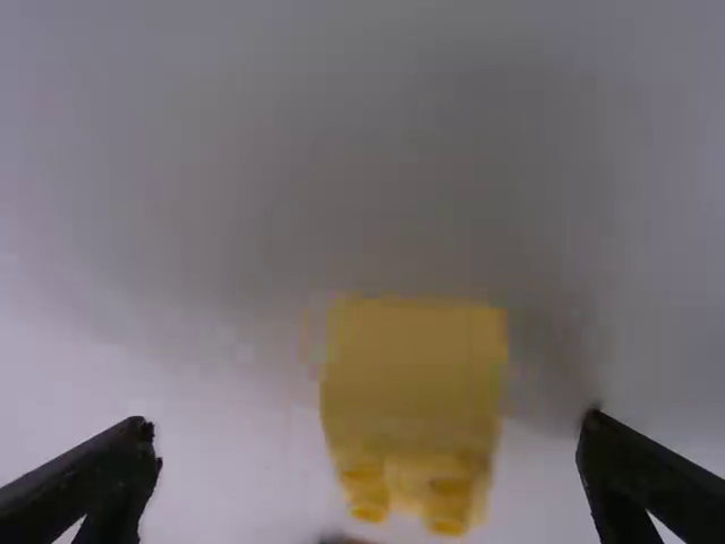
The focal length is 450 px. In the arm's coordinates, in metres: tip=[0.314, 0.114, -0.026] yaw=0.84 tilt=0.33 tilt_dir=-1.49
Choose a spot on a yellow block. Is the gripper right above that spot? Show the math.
Yellow block: pixel (415, 385)
Spot straight below the gripper: (367, 440)
Gap right in the picture ≈ 0.009 m
Gap up in the picture ≈ 0.021 m
Picture right, in the arm's axes = (cos(yaw), sin(yaw)) = (cos(0.84), sin(0.84)) = (0.667, 0.745)
Picture up, in the arm's axes = (-sin(yaw), cos(yaw)) = (-0.745, 0.667)
Move = gap right · picture right + gap up · picture up = 0.009 · (0.667, 0.745) + 0.021 · (-0.745, 0.667) = (-0.010, 0.021) m
New position = tip + move = (0.314, 0.114) + (-0.010, 0.021) = (0.304, 0.135) m
Length of the move = √((-0.010)² + 0.021²) = 0.023 m
Lined up (within 0.02 m)? 0.023 ≥ 0.02, so no
